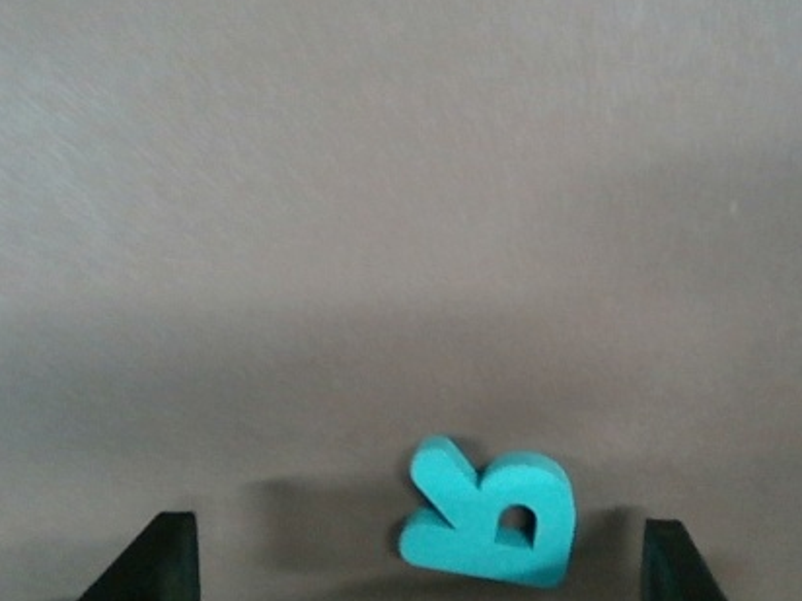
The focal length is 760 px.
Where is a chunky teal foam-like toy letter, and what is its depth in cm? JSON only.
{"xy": [460, 535], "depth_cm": 14.8}
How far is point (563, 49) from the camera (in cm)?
14.3
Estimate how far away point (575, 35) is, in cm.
14.2
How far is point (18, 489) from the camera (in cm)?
15.9
